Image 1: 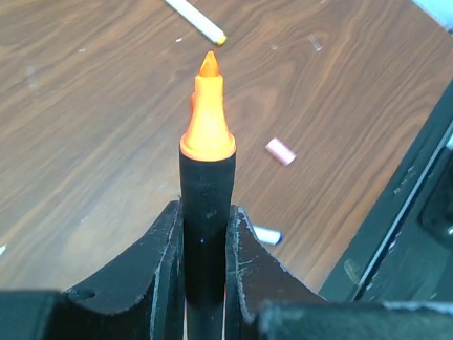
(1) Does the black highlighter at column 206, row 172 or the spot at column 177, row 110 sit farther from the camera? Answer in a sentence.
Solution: Out of the black highlighter at column 206, row 172 and the spot at column 177, row 110, the one further from the camera is the spot at column 177, row 110.
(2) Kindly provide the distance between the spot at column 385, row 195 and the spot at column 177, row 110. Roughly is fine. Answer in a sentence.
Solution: From the spot at column 385, row 195 to the spot at column 177, row 110 it is 0.25 m.
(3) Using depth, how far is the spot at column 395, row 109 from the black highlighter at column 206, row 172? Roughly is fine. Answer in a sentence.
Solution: distance from the spot at column 395, row 109 to the black highlighter at column 206, row 172 is roughly 0.47 m
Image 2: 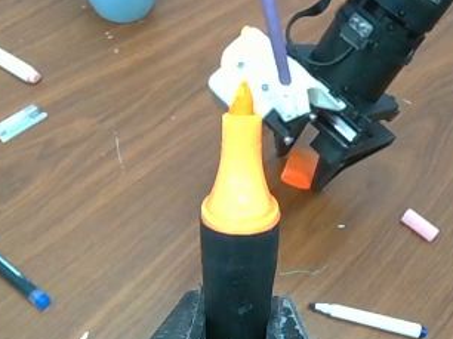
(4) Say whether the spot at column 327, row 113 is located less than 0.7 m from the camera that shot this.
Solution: yes
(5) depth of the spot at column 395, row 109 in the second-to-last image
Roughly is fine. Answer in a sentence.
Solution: The camera is separated from the spot at column 395, row 109 in the second-to-last image by 0.52 m.
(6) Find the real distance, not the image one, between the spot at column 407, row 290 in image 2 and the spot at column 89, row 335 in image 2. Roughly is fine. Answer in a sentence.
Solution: In the real scene, the spot at column 407, row 290 in image 2 and the spot at column 89, row 335 in image 2 are separated by 0.24 m, point to point.
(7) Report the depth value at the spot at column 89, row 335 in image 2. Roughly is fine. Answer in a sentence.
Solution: Relative to the camera, the spot at column 89, row 335 in image 2 sits at a depth of 0.40 m.
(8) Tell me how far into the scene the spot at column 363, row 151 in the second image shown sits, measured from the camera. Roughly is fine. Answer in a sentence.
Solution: The z-distance from the camera to the spot at column 363, row 151 in the second image shown is 0.40 m.
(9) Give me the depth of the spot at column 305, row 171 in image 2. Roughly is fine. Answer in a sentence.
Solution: The camera sees the spot at column 305, row 171 in image 2 at a depth of 0.47 m.
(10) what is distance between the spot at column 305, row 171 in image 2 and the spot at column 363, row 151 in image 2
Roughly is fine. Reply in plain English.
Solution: Straight-line distance, the spot at column 305, row 171 in image 2 to the spot at column 363, row 151 in image 2: 0.07 m.
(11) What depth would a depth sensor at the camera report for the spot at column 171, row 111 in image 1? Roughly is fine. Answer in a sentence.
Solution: The spot at column 171, row 111 in image 1 is at a depth of 0.42 m.
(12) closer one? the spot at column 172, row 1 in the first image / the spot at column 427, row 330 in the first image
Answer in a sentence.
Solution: Depth-wise, of the spot at column 172, row 1 in the first image and the spot at column 427, row 330 in the first image, the nearer is the spot at column 427, row 330 in the first image.
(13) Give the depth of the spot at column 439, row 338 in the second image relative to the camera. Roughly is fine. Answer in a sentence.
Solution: Looking through the camera, the spot at column 439, row 338 in the second image is about 0.41 m away.
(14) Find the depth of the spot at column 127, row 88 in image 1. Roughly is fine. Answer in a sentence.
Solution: Measured from the camera, the spot at column 127, row 88 in image 1 is 0.41 m away.
